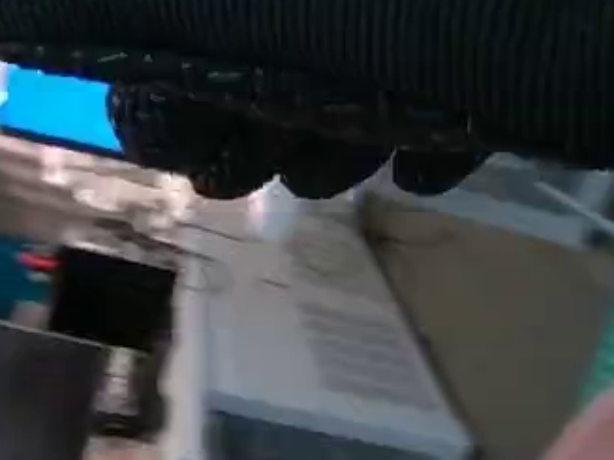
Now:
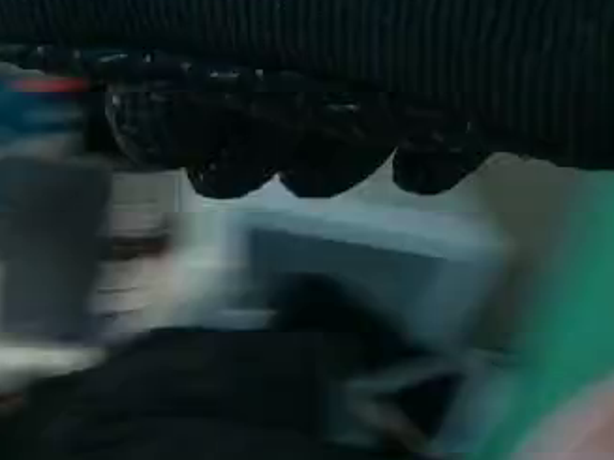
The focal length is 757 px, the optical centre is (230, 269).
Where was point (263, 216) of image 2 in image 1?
[237, 402]
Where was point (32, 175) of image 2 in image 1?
[12, 344]
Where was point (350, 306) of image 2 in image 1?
out of view
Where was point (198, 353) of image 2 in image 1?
out of view
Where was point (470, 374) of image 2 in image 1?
out of view
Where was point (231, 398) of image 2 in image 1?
out of view
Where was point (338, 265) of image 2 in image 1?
[309, 454]
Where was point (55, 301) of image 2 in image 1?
out of view
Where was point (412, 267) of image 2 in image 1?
out of view
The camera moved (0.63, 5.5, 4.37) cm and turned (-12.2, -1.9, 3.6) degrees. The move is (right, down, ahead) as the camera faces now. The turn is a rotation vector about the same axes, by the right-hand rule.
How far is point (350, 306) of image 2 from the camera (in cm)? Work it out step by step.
Match in image 1: out of view, so can't triangulate
Estimated depth ≈ 183.5 cm
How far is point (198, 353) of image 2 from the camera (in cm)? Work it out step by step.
Match in image 1: out of view, so can't triangulate
Estimated depth ≈ 140.8 cm
